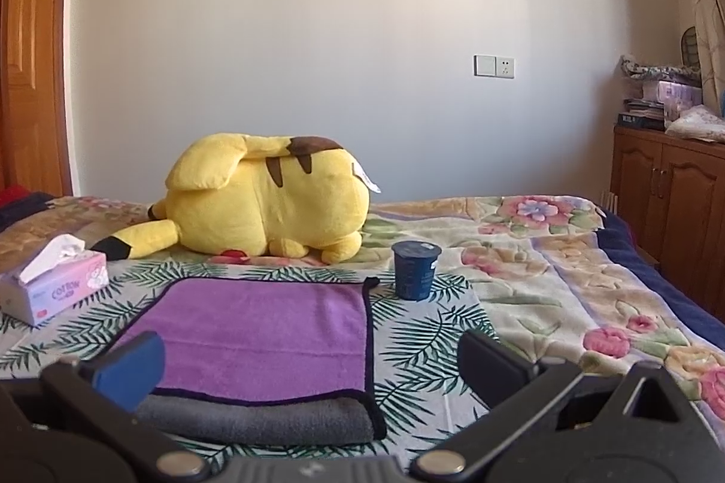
> A tight bounding box around the dark blue cup must grow to also include the yellow plush toy. Which side edge has to be pushed outward, the right or left one?
Left.
> If the wrist camera rolled 180 degrees about its lens axis, on which side of the yellow plush toy would the dark blue cup appear, left or right?
Left.
